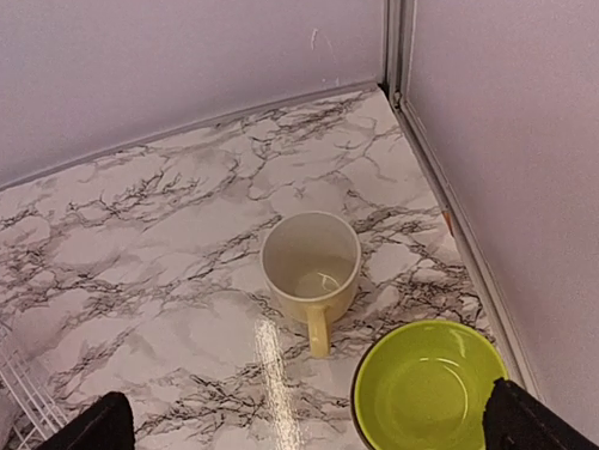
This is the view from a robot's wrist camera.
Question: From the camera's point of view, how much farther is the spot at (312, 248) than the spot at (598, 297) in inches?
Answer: 4.4

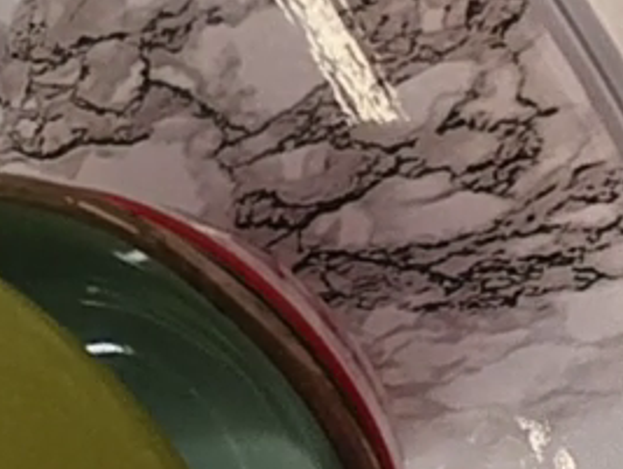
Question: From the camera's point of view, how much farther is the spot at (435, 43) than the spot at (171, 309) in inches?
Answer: 2.2

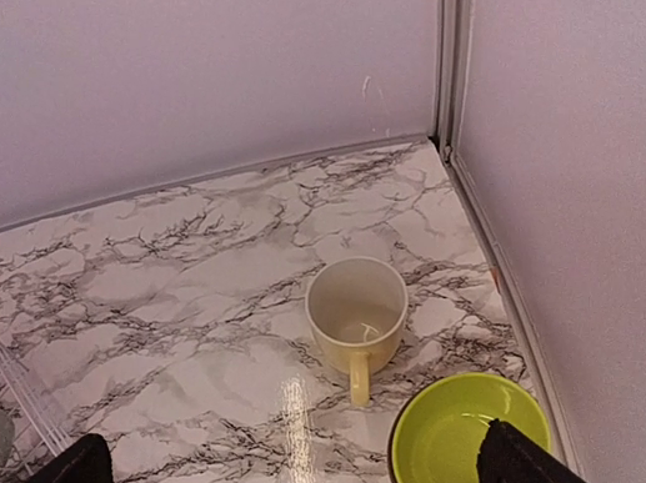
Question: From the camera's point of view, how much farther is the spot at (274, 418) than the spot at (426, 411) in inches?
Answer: 3.2

